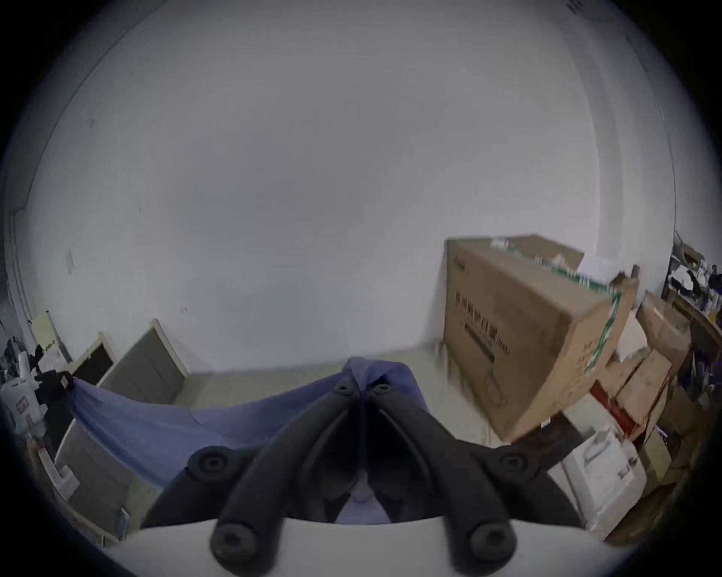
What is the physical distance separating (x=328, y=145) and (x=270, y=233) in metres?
0.386

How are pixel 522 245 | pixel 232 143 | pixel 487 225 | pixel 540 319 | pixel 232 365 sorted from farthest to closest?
pixel 232 365 > pixel 487 225 > pixel 522 245 > pixel 232 143 > pixel 540 319

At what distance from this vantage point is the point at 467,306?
72.9cm

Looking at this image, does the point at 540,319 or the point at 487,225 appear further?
the point at 487,225

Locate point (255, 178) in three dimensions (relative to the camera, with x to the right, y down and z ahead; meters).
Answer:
(-0.382, -0.404, 0.650)

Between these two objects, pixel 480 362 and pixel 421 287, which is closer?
pixel 480 362

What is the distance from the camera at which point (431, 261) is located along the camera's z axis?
852 millimetres

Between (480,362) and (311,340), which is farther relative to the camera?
(311,340)

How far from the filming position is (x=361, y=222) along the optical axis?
0.762 m

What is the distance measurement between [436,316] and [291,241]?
2.372 ft

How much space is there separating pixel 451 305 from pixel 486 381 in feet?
1.186

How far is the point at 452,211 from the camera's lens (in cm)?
76.7

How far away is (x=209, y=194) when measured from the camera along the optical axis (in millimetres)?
643

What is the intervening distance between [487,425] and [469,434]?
0.256 feet

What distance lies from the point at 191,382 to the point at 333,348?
874mm

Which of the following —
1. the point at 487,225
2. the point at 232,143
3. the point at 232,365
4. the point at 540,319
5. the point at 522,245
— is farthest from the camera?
the point at 232,365

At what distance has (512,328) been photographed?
18.60 inches

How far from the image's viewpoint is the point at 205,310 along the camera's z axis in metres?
0.832

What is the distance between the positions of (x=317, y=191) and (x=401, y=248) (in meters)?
0.383

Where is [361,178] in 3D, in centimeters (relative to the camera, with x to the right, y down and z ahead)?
(0.1, -39.4, 69.4)

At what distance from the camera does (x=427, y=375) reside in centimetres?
81.9

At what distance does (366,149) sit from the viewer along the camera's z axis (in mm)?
650

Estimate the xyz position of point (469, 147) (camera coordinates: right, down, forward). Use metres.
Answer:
(0.429, -0.559, 0.653)
